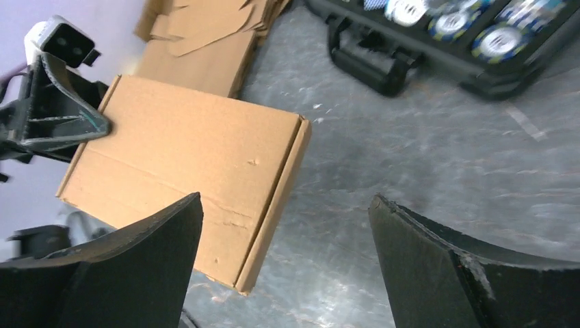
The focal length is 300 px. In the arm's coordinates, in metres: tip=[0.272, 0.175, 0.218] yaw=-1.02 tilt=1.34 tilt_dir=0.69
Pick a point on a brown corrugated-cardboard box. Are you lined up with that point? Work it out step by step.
Brown corrugated-cardboard box: pixel (194, 140)
Spot straight below the gripper: (386, 249)
Gap right in the image ~ -0.098 m
Gap up in the image ~ 0.070 m
Image right, in the arm's axes = (cos(yaw), sin(yaw)) = (cos(-1.02), sin(-1.02)) = (0.523, -0.852)
Image up, in the arm's axes = (-sin(yaw), cos(yaw)) = (0.852, 0.523)
Move = gap right * image right + gap up * image up = -0.098 * (0.523, -0.852) + 0.070 * (0.852, 0.523) = (0.008, 0.120) m
Goal = tip + move = (0.272, 0.175) + (0.008, 0.120) = (0.280, 0.295) m
Length of the move = sqrt(0.008**2 + 0.120**2) = 0.120 m
Lined up (within 0.02 m)? 0.120 >= 0.02, so no
